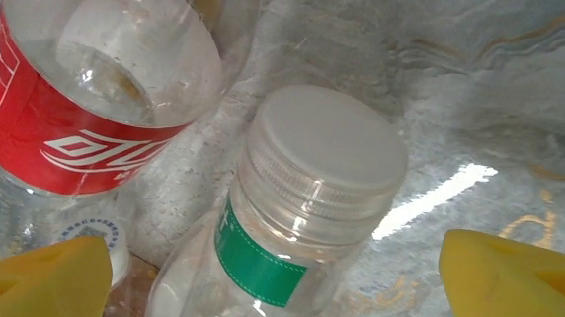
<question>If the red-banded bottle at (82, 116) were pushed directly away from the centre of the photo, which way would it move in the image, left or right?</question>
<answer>Left.</answer>
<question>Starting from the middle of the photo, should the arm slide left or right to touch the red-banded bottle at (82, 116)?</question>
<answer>Left.</answer>
